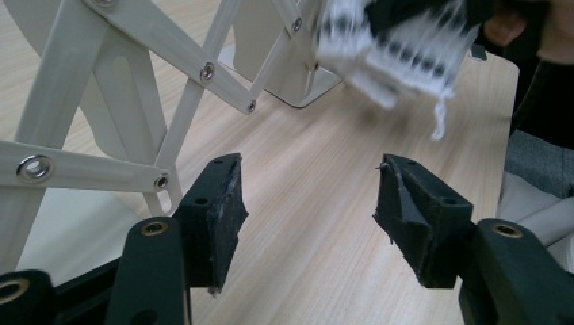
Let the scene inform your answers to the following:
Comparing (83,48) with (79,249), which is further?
(79,249)

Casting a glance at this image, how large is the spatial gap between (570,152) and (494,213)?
1.719 metres

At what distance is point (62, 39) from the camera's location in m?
0.085

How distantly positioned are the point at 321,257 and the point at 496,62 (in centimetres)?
42.2

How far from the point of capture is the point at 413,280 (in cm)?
19.3

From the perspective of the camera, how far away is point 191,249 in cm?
7.5

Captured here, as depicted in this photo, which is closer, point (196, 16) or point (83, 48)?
point (83, 48)

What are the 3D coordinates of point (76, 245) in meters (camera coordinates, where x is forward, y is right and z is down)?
(0.180, -0.130, 0.052)

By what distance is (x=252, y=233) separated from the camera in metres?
0.201

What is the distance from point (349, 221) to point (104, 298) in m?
0.178

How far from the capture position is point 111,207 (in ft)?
0.656

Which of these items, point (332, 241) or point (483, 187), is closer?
point (332, 241)

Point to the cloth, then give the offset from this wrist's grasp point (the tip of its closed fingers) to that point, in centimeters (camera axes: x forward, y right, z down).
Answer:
(398, 46), offset (10.9, 7.6, -9.6)

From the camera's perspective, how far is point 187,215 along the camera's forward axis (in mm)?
73

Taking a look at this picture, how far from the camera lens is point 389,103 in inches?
9.43

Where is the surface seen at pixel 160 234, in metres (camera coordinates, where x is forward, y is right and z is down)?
(0.067, -0.029, 0.017)

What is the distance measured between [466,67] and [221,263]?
0.451 m

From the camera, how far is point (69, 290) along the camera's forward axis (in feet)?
0.200
